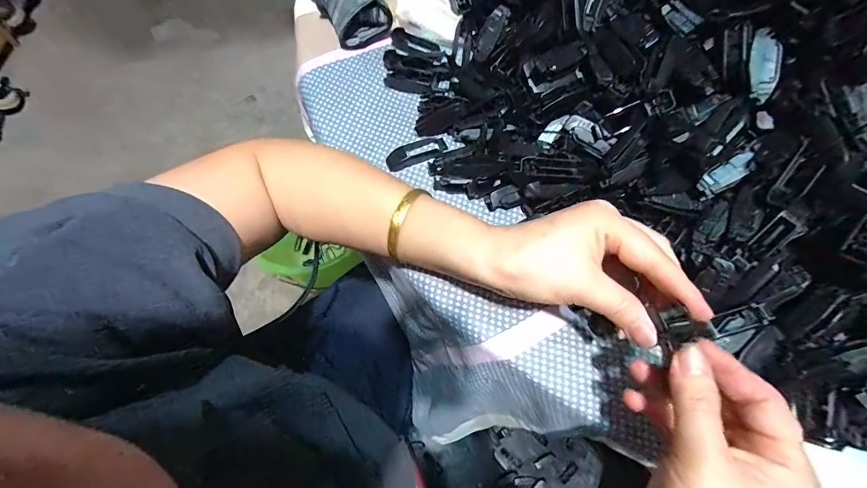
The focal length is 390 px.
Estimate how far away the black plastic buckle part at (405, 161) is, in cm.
35.0
